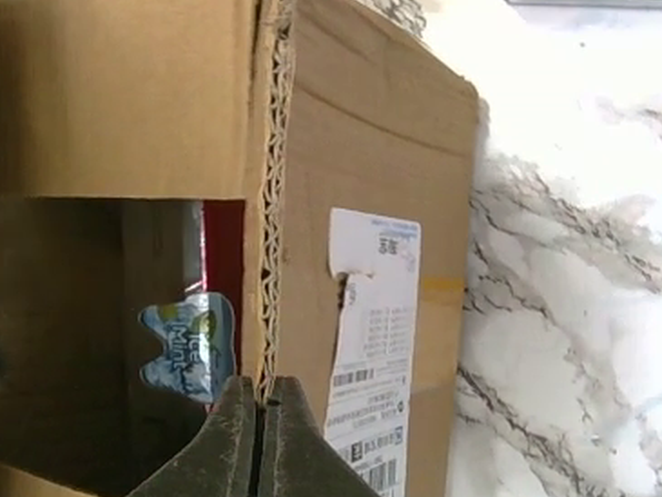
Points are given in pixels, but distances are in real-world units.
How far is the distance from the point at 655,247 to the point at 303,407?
0.829ft

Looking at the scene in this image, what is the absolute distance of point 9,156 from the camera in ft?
0.828

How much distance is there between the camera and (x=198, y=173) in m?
0.206

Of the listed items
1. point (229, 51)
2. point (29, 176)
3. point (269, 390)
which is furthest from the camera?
point (29, 176)

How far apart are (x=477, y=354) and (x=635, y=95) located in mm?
140

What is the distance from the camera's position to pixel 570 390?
33.4 centimetres

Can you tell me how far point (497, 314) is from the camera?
350 millimetres

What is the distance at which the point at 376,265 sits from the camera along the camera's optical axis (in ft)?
0.774

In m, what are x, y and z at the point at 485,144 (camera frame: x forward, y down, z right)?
(0.359, -0.051, 0.076)

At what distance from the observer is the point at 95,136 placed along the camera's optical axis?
23.0 cm

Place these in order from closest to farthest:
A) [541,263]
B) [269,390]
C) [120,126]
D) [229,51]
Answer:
1. [269,390]
2. [229,51]
3. [120,126]
4. [541,263]

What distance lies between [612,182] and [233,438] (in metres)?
0.276

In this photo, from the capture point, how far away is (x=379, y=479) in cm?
24.3

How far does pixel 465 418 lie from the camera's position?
354 millimetres

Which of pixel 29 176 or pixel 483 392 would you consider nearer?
pixel 29 176

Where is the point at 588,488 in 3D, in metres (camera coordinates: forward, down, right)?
(0.327, 0.112, 0.119)

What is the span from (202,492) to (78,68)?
18.3 centimetres

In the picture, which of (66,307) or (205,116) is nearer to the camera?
(205,116)

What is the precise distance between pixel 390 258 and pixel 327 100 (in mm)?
68

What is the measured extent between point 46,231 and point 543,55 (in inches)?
9.53

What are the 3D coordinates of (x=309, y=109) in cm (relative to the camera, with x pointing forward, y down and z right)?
(19.1, -3.6, -0.6)

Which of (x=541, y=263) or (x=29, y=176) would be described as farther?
(x=541, y=263)

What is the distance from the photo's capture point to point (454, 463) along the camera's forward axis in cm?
35.4
